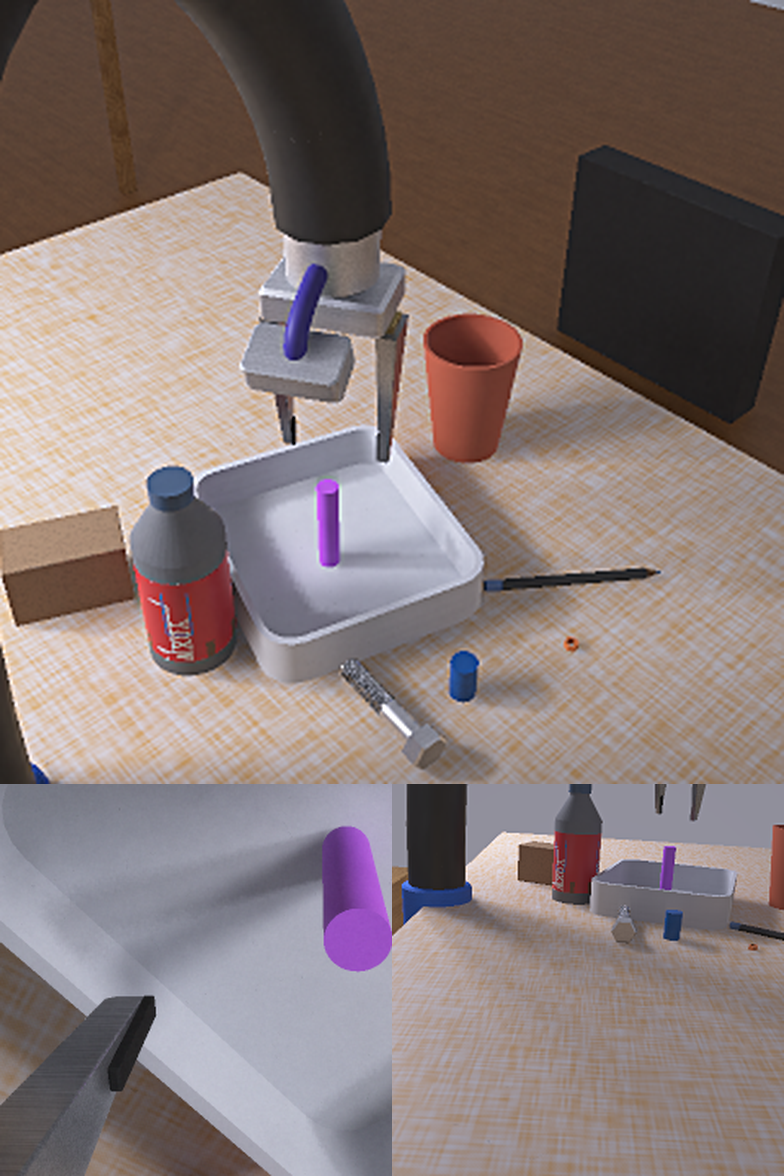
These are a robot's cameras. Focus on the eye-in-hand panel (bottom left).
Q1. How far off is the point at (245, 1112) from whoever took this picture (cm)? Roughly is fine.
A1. 25 centimeters

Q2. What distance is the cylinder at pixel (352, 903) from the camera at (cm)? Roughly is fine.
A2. 16 centimeters

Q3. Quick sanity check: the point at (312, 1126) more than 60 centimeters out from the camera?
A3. Nope

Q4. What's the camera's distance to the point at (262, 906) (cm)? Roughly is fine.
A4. 24 centimeters

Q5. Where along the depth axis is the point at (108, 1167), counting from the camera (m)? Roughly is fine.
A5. 0.31 meters

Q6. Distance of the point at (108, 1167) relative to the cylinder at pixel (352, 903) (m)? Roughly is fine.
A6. 0.20 meters

